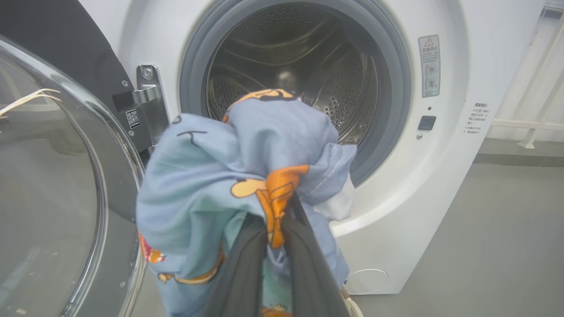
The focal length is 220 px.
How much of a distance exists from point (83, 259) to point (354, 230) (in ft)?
1.259

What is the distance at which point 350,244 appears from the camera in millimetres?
415

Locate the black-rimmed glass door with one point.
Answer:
[53,184]

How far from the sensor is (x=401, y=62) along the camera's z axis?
277 millimetres

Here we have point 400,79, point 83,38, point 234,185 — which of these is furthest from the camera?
point 400,79

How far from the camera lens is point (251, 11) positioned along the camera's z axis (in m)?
0.245

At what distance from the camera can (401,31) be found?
0.260 meters

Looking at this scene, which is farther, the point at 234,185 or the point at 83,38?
the point at 83,38

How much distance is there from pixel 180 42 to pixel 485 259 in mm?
913

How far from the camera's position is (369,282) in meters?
0.477

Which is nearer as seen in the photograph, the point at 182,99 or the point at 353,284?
the point at 182,99

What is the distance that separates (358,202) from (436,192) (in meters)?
0.131

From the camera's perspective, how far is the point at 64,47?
0.174 m

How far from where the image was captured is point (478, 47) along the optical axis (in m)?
0.254

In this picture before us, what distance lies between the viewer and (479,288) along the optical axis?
1.725 ft

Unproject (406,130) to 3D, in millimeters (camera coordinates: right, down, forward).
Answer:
(194, -35, 326)

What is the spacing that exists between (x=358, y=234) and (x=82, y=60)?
0.456 meters

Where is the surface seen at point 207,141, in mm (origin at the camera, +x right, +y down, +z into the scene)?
(-26, -4, 80)
